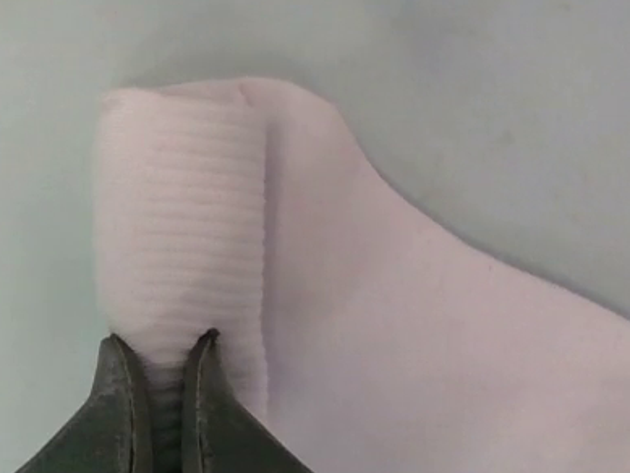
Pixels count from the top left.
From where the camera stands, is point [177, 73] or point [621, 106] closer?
point [177, 73]
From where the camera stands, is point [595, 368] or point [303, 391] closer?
point [303, 391]
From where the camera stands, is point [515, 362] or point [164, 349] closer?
point [164, 349]
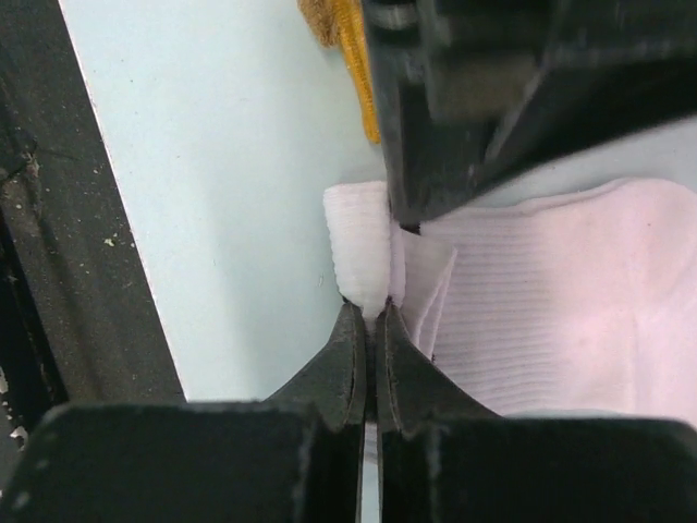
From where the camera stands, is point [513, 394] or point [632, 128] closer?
point [632, 128]
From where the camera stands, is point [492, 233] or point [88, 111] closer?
point [88, 111]
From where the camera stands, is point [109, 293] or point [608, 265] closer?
point [109, 293]
